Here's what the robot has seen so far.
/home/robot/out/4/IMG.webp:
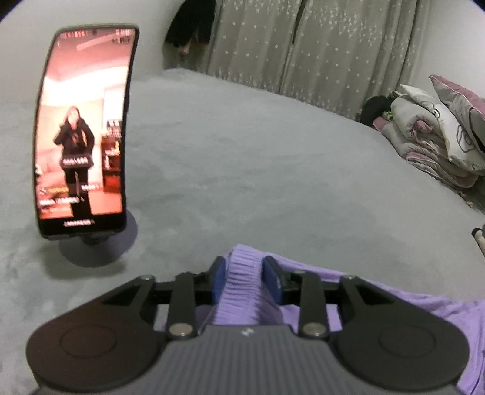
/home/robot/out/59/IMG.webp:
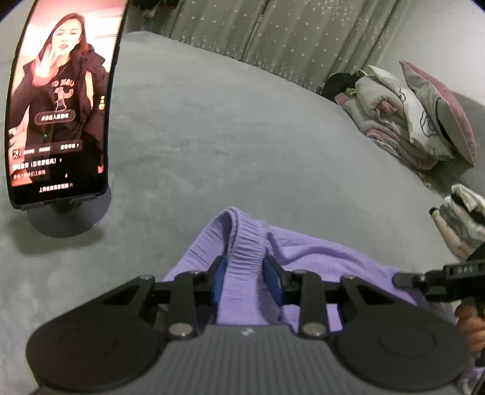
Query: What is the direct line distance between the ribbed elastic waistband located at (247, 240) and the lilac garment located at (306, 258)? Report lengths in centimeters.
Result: 7.4 centimeters
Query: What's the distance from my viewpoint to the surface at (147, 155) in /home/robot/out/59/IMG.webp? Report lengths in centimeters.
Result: 23.5 centimeters
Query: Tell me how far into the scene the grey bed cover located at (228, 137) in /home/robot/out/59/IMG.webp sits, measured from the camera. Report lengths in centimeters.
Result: 33.8 centimeters
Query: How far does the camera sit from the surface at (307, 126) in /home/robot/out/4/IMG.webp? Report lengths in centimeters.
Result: 71.1 centimeters
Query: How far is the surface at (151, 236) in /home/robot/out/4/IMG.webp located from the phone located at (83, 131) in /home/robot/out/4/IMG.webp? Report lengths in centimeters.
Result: 11.5 centimeters
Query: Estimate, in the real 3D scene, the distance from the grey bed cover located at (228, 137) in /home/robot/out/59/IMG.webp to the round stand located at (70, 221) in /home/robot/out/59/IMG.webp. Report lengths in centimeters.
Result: 25.7 centimeters
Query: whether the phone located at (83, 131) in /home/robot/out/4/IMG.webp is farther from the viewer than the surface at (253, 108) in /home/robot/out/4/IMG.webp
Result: no
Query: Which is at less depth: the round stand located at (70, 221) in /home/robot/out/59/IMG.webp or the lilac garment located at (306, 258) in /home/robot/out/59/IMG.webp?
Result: the round stand
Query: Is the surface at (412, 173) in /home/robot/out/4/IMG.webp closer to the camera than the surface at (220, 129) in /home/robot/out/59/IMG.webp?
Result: no
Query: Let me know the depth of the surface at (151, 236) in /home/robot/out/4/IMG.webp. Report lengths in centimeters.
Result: 20.1 centimeters
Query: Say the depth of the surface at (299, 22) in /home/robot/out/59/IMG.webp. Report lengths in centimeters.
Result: 175.7 centimeters
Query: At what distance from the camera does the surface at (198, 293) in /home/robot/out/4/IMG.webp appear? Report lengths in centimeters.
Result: 9.3 centimeters
